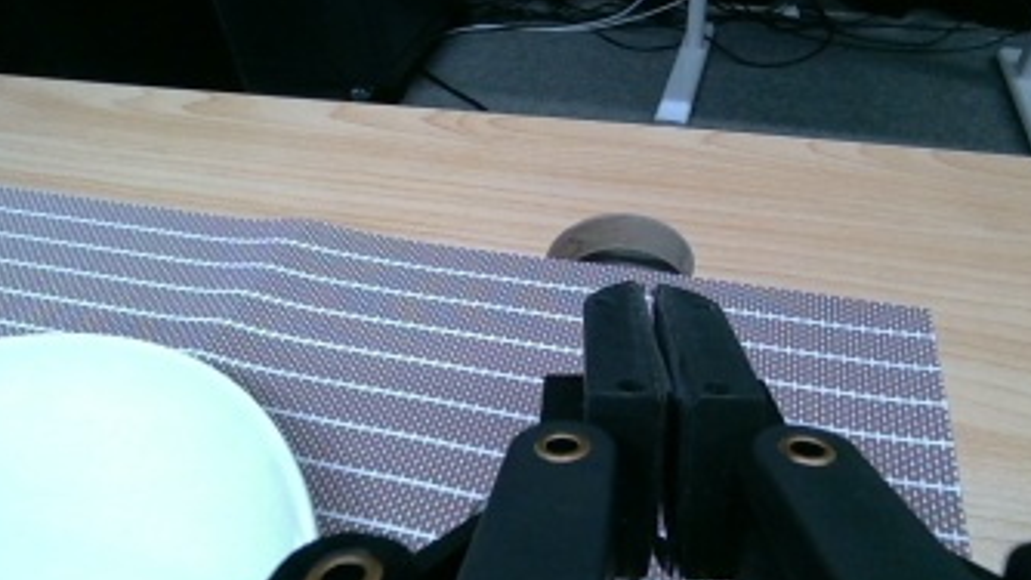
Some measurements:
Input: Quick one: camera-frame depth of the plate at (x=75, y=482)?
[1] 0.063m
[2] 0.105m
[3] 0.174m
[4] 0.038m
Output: [3] 0.174m
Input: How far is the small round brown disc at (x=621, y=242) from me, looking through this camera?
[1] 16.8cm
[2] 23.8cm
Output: [2] 23.8cm
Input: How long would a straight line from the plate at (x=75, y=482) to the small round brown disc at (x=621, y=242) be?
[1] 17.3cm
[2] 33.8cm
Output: [1] 17.3cm
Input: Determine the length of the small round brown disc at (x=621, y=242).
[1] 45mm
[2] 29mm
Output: [1] 45mm
